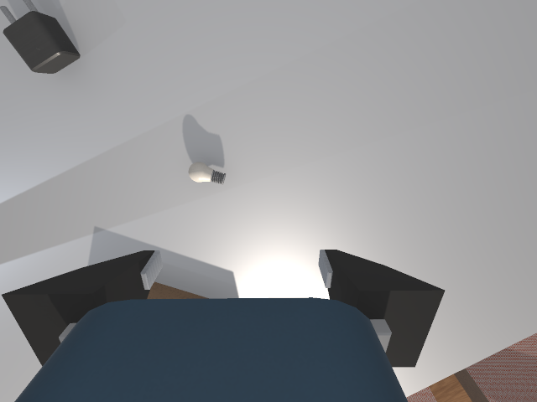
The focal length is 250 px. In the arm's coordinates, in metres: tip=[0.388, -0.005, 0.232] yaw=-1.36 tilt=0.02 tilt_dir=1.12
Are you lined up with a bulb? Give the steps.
Bulb: at (205, 173)
Going straight down, the gripper lands at: (253, 175)
Error right in the image ≈ -0.045 m
Error up in the image ≈ 0.006 m
Image right, in the arm's axes = (cos(yaw), sin(yaw)) = (cos(-1.36), sin(-1.36)) = (0.209, -0.978)
Image up, in the arm's axes = (-sin(yaw), cos(yaw)) = (0.978, 0.209)
Move = error right × image right + error up × image up = -0.045 × (0.209, -0.978) + 0.006 × (0.978, 0.209) = (-0.004, 0.045) m
Goal = tip + move = (0.388, -0.005) + (-0.004, 0.045) = (0.384, 0.040) m
Distance to move = √((-0.004)² + 0.045²) = 0.045 m
Lined up (within 0.02 m)? 0.045 ≥ 0.02, so no
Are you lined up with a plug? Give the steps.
Plug: at (39, 40)
Going straight down, the gripper lands at: (253, 175)
Error right in the image ≈ -0.152 m
Error up in the image ≈ 0.109 m
Image right, in the arm's axes = (cos(yaw), sin(yaw)) = (cos(-1.36), sin(-1.36)) = (0.209, -0.978)
Image up, in the arm's axes = (-sin(yaw), cos(yaw)) = (0.978, 0.209)
Move = error right × image right + error up × image up = -0.152 × (0.209, -0.978) + 0.109 × (0.978, 0.209) = (0.075, 0.171) m
Goal = tip + move = (0.388, -0.005) + (0.075, 0.171) = (0.463, 0.166) m
Distance to move = √(0.075² + 0.171²) = 0.187 m
Lined up (within 0.02 m)? 0.187 ≥ 0.02, so no
